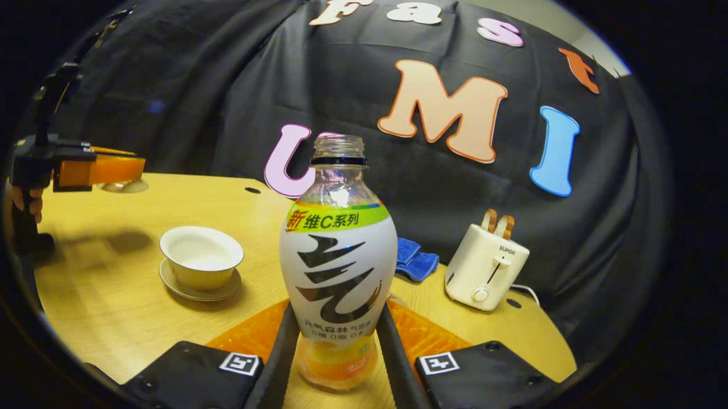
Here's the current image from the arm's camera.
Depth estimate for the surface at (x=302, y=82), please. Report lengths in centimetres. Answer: 77.1 centimetres
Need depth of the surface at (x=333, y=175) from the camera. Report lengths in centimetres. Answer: 10.6 centimetres
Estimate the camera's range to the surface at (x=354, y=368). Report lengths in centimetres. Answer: 11.6 centimetres
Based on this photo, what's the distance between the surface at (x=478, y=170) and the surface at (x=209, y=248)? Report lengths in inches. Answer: 26.6 inches
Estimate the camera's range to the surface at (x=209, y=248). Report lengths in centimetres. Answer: 20.6 centimetres
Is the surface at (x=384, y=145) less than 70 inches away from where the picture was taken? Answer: yes
